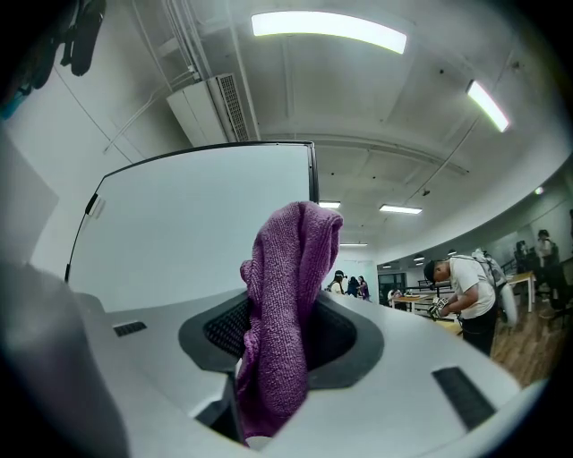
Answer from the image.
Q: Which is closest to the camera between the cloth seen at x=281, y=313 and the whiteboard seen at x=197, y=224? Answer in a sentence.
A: Between the cloth seen at x=281, y=313 and the whiteboard seen at x=197, y=224, the lens is nearest to the cloth.
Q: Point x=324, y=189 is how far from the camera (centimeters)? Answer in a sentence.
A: The distance from the camera to point x=324, y=189 is 347.0 cm.
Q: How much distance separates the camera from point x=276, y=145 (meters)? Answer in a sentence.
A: The z-distance from the camera to point x=276, y=145 is 0.353 m.
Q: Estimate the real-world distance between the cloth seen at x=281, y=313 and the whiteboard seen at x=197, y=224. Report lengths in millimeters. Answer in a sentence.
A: Measured point to point, the cloth seen at x=281, y=313 and the whiteboard seen at x=197, y=224 are 273 mm apart.
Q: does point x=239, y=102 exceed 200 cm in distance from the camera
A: No
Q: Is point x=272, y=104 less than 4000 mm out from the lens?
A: Yes
